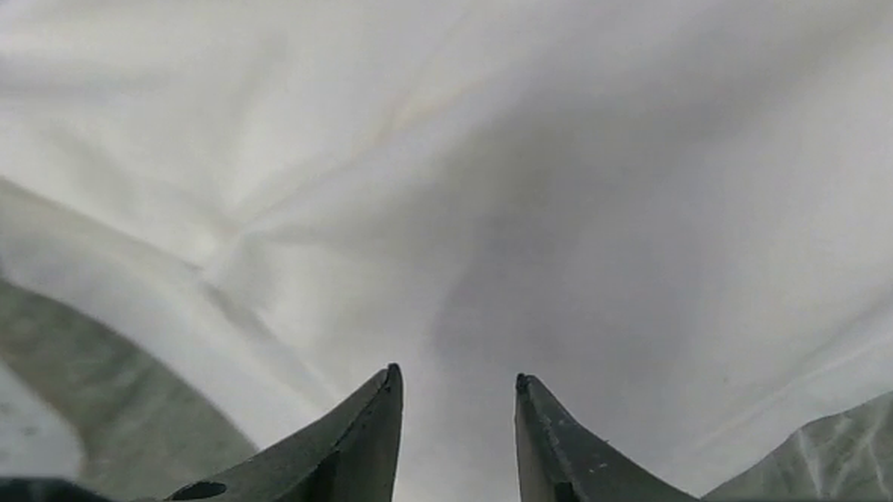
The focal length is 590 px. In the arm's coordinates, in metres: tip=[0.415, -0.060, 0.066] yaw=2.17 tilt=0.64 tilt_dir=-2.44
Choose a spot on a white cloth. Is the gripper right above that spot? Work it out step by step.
White cloth: pixel (605, 176)
Spot straight below the gripper: (475, 337)
Gap right in the image: about 0.038 m
Gap up in the image: about 0.050 m
Image right, in the arm's axes = (cos(yaw), sin(yaw)) = (cos(2.17), sin(2.17)) = (-0.564, 0.826)
Image up, in the arm's axes = (-sin(yaw), cos(yaw)) = (-0.826, -0.564)
Move = gap right * image right + gap up * image up = 0.038 * (-0.564, 0.826) + 0.050 * (-0.826, -0.564) = (-0.063, 0.003) m
New position = tip + move = (0.415, -0.060) + (-0.063, 0.003) = (0.352, -0.057) m
Length of the move = sqrt((-0.063)^2 + 0.003^2) = 0.063 m
Lined up (within 0.02 m)? 0.063 >= 0.02, so no
